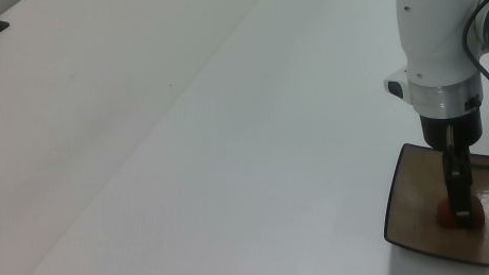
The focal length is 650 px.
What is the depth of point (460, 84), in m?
0.76
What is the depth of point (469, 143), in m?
0.81
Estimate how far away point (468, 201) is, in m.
0.81
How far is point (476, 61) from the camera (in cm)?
76.8
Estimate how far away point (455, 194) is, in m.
0.81
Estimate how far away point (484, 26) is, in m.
0.72
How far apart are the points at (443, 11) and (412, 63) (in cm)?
8.4
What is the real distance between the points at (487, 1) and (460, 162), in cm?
21.1
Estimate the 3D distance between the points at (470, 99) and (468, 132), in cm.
5.0
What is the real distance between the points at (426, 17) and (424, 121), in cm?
15.5
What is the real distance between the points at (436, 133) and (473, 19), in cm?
15.1
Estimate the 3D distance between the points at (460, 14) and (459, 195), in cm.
23.3
